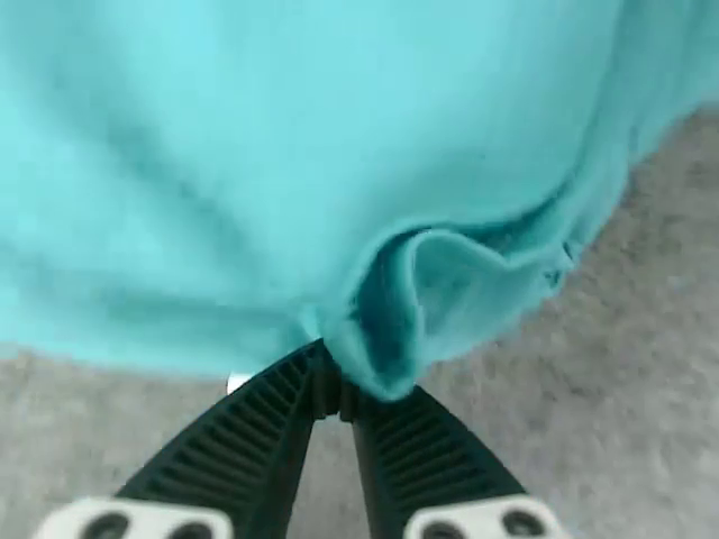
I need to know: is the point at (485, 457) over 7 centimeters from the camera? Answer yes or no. Yes.
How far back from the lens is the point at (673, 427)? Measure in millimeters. 177 millimeters.
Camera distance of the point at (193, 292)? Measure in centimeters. 14.2 centimeters.
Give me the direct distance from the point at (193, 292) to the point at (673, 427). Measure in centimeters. 16.6 centimeters.
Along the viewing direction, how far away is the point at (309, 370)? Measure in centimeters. 11.8 centimeters.
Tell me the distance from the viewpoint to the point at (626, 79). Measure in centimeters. 12.4 centimeters.
